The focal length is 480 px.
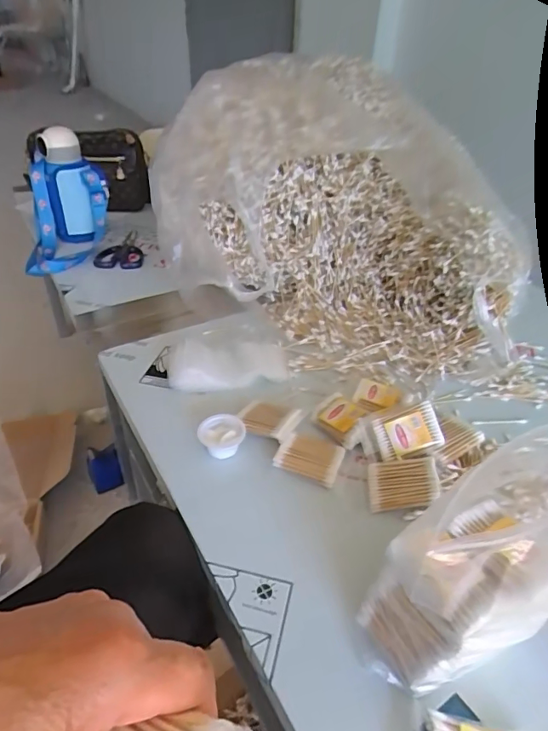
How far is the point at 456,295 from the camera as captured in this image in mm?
726

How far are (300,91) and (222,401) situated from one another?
19.70 inches

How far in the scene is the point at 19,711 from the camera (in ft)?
0.474

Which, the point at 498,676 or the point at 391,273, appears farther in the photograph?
the point at 391,273

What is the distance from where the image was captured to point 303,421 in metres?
0.596

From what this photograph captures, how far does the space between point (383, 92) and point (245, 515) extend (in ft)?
2.284

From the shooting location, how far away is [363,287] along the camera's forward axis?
830 mm

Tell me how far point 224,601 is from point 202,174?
25.45 inches

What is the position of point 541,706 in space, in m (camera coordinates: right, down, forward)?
(0.209, 0.267, 0.377)

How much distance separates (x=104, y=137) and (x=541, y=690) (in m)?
1.149

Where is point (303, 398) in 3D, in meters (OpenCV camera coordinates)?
(0.039, 0.044, 0.640)

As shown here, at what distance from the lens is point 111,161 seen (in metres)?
1.066

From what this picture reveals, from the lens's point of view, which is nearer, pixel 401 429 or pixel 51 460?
pixel 401 429

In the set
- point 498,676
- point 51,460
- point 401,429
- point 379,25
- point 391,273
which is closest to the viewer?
point 498,676

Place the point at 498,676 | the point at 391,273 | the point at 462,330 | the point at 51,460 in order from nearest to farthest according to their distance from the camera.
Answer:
the point at 498,676 → the point at 462,330 → the point at 391,273 → the point at 51,460

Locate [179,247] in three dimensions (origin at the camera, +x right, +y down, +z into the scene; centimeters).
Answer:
(-15.3, -19.1, 78.2)

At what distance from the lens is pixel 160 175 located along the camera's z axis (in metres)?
0.821

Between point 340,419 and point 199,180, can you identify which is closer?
point 340,419

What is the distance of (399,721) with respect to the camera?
1.195 ft

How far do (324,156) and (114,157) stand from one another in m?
0.538

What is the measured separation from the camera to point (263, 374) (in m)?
0.654

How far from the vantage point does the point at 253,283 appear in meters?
0.818

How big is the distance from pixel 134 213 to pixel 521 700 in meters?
1.108
